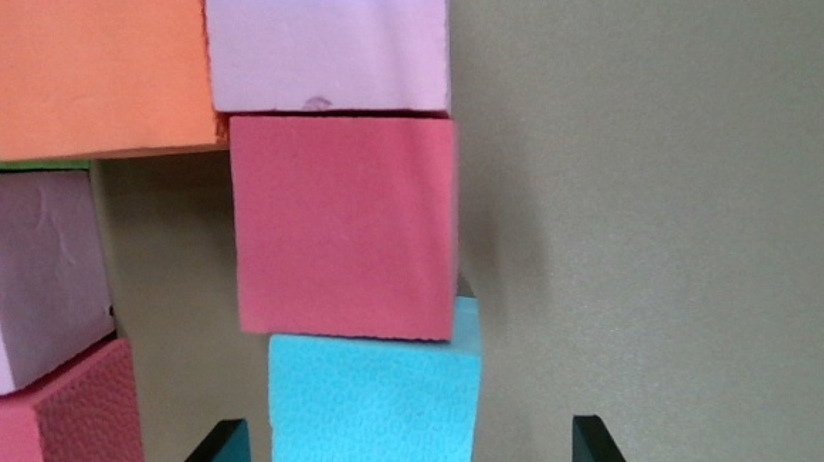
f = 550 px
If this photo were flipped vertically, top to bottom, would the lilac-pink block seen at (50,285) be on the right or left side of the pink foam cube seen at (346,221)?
left
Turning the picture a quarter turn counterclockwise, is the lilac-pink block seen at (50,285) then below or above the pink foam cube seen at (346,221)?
below
